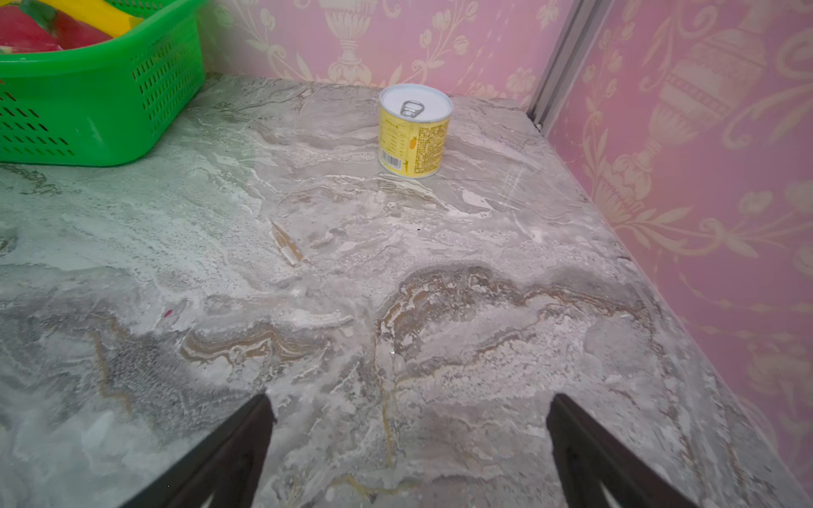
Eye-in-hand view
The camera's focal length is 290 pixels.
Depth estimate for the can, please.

27.2 cm.

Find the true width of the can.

6.8 cm.

